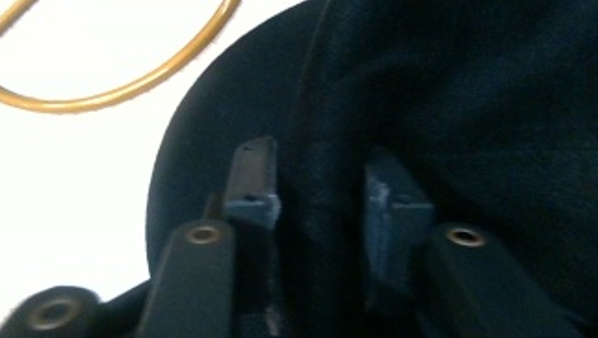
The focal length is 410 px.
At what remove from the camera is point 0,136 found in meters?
0.163

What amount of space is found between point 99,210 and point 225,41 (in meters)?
0.084

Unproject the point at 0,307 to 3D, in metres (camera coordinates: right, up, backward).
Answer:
(-0.116, -0.054, -0.150)

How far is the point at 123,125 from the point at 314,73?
4.00 inches

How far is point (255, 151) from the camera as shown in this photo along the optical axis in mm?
97

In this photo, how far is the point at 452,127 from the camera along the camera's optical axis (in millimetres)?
120

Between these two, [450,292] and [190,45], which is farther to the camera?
[190,45]

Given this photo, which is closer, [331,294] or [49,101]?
[331,294]

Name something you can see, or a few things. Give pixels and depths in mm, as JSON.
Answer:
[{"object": "hat", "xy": [509, 73], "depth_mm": 117}]

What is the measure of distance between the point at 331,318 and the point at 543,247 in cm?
6.5

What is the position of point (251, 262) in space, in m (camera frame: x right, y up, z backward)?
(-0.009, -0.018, -0.079)

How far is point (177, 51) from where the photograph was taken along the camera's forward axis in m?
0.162

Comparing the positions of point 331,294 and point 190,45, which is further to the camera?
point 190,45

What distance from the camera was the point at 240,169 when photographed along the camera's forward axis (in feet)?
0.290

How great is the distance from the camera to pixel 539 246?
113mm

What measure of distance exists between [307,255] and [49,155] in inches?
5.12

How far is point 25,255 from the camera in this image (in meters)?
0.153

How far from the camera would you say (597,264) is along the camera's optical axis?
10.8cm
